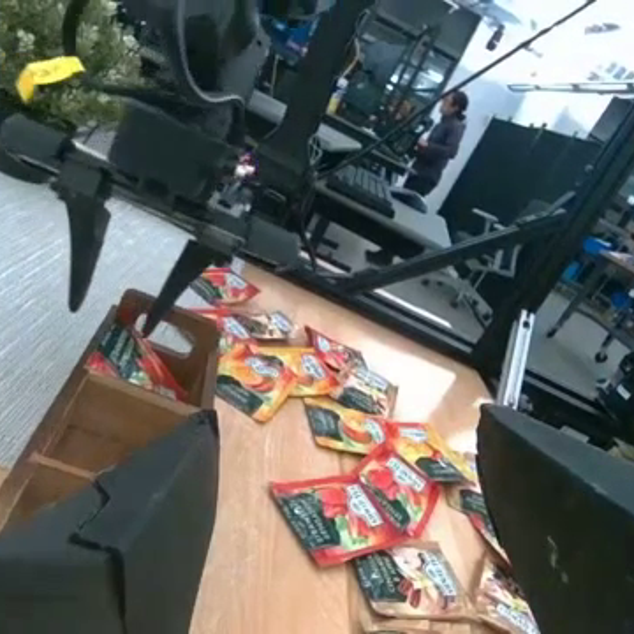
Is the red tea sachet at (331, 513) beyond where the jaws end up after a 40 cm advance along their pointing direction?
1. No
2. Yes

1

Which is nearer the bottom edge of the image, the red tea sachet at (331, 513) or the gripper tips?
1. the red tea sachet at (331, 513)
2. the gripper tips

1

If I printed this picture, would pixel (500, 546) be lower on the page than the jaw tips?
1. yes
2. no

1

